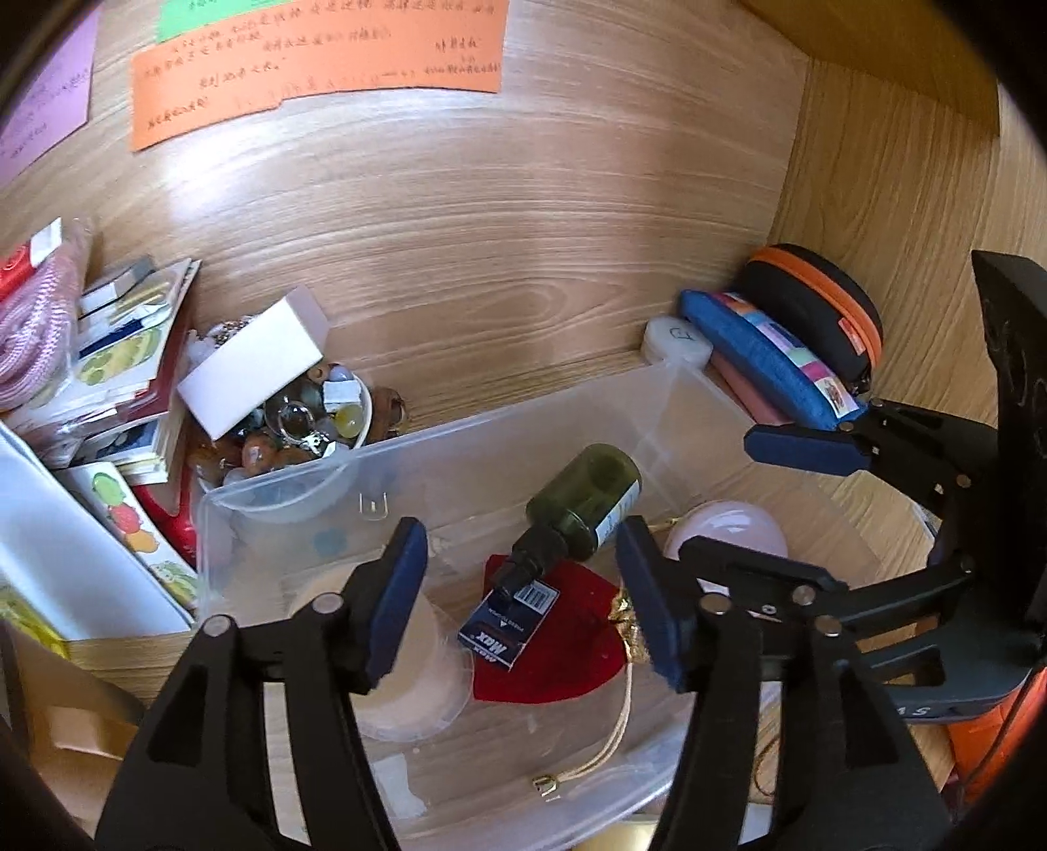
In this photo, the way the white box @ [281, 341] must go, left or right, to reach the green bottle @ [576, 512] is right.
Along the image's vertical axis, the green bottle is displaced from the white box @ [281, 341] in this direction: down.
